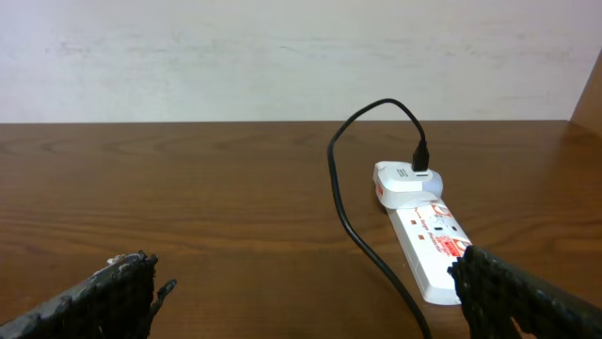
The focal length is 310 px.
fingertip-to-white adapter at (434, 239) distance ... 25.1 cm.
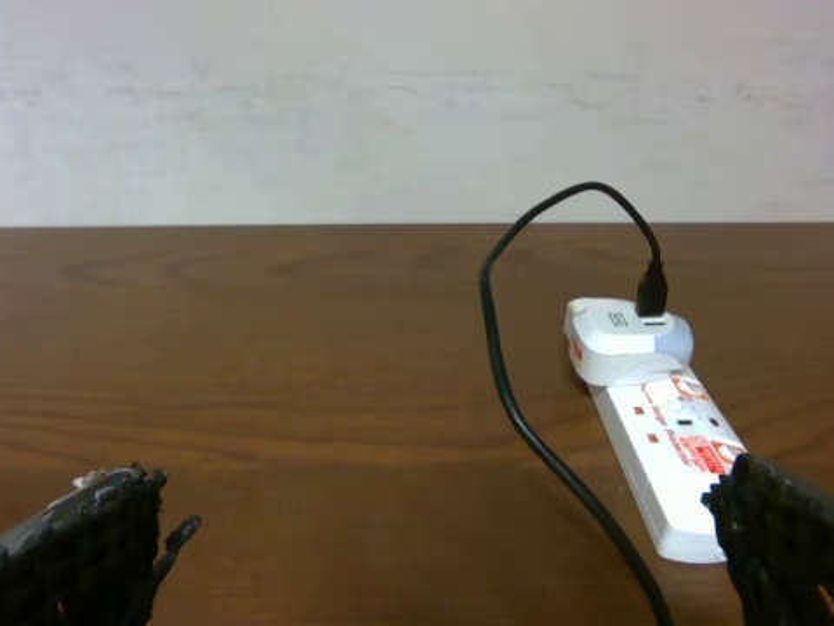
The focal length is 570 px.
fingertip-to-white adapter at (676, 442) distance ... 25.1 cm.
